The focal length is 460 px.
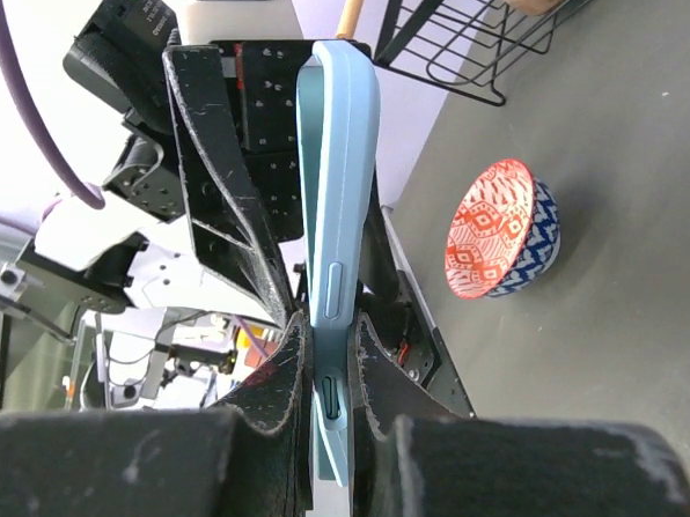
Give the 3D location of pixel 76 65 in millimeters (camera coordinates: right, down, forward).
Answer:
(-153, -111, 258)

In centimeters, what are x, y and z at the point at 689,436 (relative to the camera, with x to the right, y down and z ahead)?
(17.6, 9.1, 22.8)

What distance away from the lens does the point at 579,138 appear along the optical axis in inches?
14.69

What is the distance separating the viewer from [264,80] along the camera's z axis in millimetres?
207

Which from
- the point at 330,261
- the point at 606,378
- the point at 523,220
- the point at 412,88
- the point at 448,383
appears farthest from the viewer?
the point at 412,88

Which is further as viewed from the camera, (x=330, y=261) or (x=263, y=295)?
(x=263, y=295)

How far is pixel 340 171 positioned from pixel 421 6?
1.077 ft

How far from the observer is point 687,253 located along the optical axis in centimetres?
25.7

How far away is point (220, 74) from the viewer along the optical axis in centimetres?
18.7

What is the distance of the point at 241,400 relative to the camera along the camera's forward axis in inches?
3.10

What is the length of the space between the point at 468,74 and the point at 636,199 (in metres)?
0.398

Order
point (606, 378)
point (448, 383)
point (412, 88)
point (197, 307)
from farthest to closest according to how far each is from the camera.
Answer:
1. point (412, 88)
2. point (197, 307)
3. point (448, 383)
4. point (606, 378)

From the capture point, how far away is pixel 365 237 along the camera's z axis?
19.9 centimetres

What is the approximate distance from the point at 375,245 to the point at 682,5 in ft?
0.993

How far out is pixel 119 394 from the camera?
877mm

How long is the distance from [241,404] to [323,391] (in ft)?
0.178

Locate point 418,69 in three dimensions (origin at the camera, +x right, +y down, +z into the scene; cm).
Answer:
(11.5, -29.4, 70.5)

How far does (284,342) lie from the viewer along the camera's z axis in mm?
113

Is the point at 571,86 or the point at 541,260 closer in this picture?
the point at 541,260

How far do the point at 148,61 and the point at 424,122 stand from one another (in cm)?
56.2

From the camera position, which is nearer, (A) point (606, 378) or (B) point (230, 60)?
(B) point (230, 60)

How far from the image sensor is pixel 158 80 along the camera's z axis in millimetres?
258

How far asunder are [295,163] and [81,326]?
83.8cm
